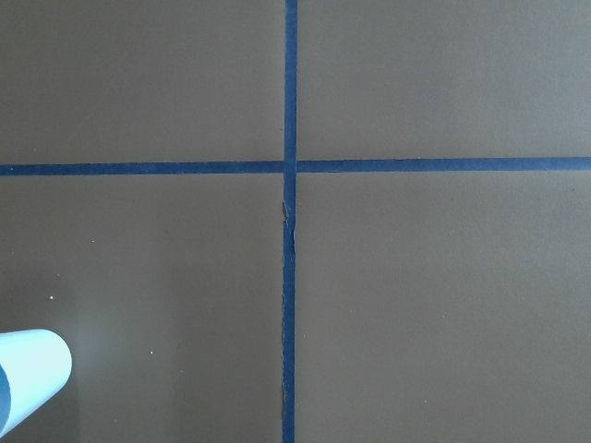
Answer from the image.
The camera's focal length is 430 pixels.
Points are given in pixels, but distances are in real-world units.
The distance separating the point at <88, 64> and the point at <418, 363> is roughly 37.6 centimeters.
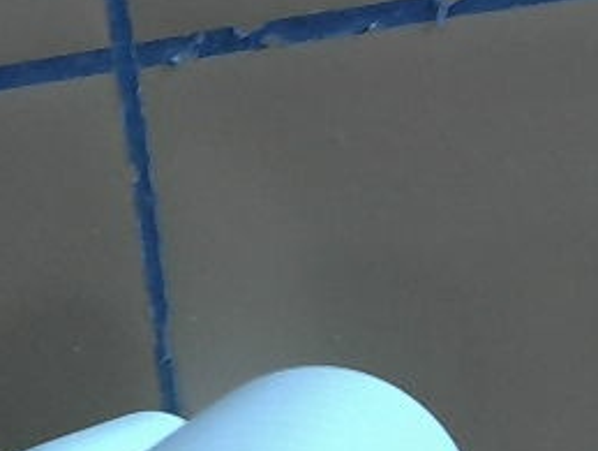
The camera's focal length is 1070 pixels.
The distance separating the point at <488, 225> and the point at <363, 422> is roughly 21.5 centimeters.
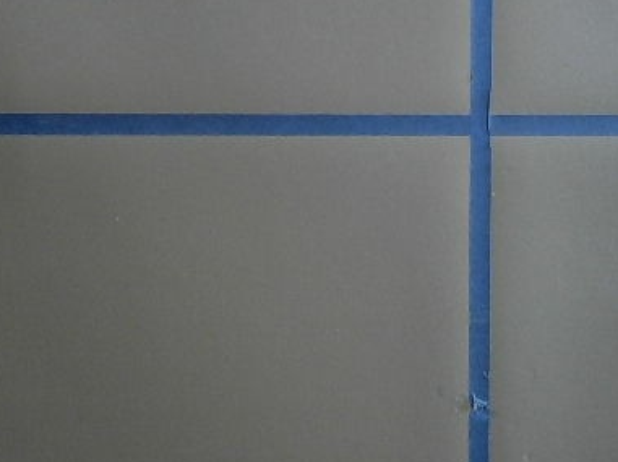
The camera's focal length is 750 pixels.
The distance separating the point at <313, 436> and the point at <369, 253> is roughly 9.2 centimeters.
